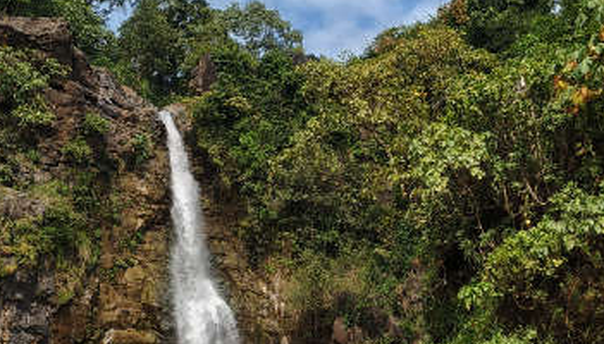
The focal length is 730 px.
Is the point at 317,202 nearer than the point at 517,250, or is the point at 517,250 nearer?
the point at 517,250

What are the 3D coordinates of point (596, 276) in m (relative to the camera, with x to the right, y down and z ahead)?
(3.78, 1.33, 9.12)

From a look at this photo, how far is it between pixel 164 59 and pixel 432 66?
74.2ft

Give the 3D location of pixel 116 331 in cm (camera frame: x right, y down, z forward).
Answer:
(-567, 489, 2245)

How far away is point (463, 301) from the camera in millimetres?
10477

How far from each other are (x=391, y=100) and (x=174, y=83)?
895 inches

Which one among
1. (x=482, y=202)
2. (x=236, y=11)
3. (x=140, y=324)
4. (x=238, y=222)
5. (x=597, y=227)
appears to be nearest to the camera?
(x=597, y=227)

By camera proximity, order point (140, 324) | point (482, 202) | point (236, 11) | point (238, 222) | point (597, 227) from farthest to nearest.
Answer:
point (236, 11) → point (238, 222) → point (140, 324) → point (482, 202) → point (597, 227)

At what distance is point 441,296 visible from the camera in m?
11.6

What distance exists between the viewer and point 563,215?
9332mm

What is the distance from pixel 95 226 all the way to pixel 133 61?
20705 millimetres

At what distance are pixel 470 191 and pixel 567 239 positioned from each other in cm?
224

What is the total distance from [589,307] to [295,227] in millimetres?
18625

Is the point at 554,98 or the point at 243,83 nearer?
the point at 554,98

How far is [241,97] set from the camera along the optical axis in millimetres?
30320

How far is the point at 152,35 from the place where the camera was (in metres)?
42.9

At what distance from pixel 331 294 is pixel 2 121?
12.3 meters

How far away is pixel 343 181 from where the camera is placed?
26.9 m

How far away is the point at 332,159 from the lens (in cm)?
2671

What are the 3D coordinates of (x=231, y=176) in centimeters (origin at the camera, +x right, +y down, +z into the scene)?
(-270, 19, 2862)

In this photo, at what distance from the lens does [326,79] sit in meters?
26.9

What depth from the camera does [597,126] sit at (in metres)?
10.3
